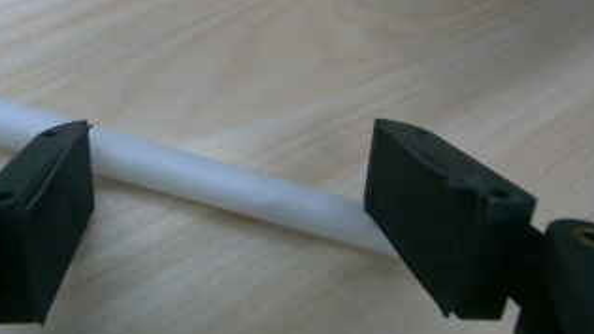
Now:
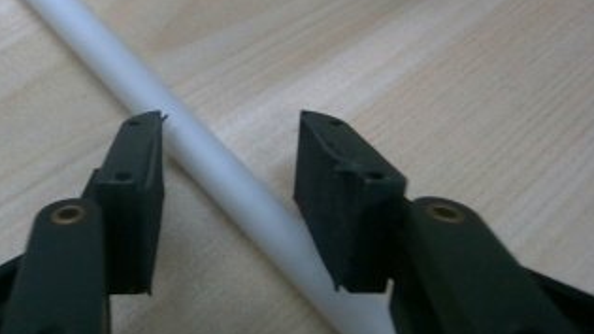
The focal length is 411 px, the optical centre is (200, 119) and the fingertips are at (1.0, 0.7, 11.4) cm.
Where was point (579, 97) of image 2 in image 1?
out of view
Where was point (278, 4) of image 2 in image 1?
[314, 98]
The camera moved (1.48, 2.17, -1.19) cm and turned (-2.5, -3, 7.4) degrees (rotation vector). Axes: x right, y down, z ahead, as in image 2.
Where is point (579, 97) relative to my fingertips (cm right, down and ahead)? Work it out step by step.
Match in image 1: out of view, so can't triangulate
Estimated depth ≈ 12.4 cm
Right of the camera ≈ 11.6 cm
Down from the camera ≈ -0.7 cm
Offset = (right, down, depth) - fingertips = (11.6, -0.7, 12.4) - (1.0, 0.7, 11.4) = (10.6, -1.4, 1.0) cm
Would the fingertips close on that exact spot? no
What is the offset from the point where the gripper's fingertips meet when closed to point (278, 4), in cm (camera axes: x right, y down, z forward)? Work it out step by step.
Match in image 1: (314, 98)
Lens distortion: small
Without the rotation = (314, 98) rotated by (2.5, 3, -7.4) degrees = (333, 63)
Shift in y = 63 - 4 = 59 px
Pixels from centre = 63 - 119 = -56 px
Depth = (focal length * move down - pixels from centre * move ahead) / shift = (411 * 2.17 - (-56) * (-1.19)) / 59 = (891.87 - 66.64) / 59 = 825.23 / 59 = 14.0 cm
Right of the camera = (x - centre x) * depth / focal length = (278 - 200) * 14.0 / 411 = 2.7 cm
Down from the camera = (y - centre y) * depth / focal length = (4 - 119) * 14.0 / 411 = -3.9 cm
Offset = (right, down, depth) - fingertips = (2.7, -3.9, 14.0) - (1.0, 0.7, 11.4) = (1.7, -4.6, 2.6) cm
Would the fingertips close on that exact spot? no
